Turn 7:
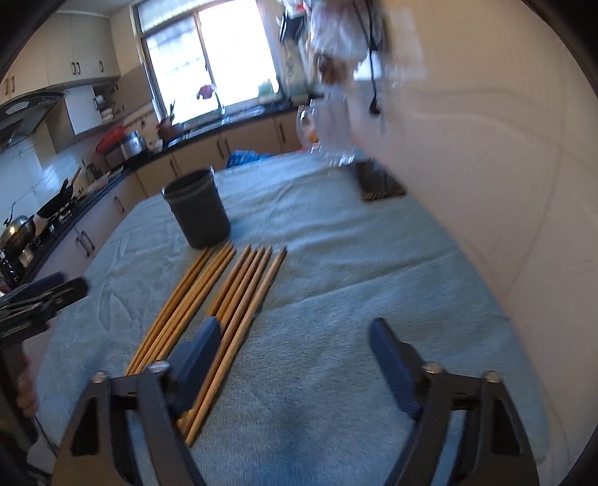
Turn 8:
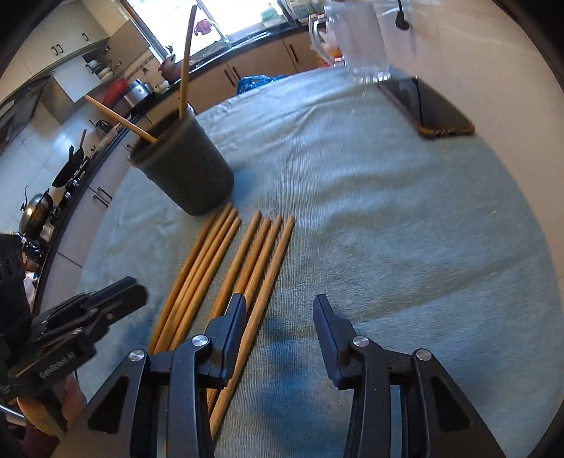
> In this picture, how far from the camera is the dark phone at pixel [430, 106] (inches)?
6.9
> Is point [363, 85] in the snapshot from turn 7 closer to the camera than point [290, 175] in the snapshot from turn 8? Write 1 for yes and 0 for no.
0
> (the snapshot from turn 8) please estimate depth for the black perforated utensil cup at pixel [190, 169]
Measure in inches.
7.2
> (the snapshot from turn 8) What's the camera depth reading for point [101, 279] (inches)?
10.5
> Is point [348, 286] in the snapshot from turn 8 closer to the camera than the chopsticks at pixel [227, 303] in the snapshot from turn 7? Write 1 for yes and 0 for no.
1
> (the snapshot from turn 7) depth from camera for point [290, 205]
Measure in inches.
14.6
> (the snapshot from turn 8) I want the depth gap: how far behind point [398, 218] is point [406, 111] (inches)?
1.8
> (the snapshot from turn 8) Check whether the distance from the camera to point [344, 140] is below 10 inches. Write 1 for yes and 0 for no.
1
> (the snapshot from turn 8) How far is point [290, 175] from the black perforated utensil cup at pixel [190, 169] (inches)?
3.8
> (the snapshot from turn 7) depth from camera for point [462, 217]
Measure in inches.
14.4
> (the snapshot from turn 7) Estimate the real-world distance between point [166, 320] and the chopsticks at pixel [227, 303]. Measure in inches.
3.3
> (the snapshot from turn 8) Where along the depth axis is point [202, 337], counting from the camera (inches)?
3.0
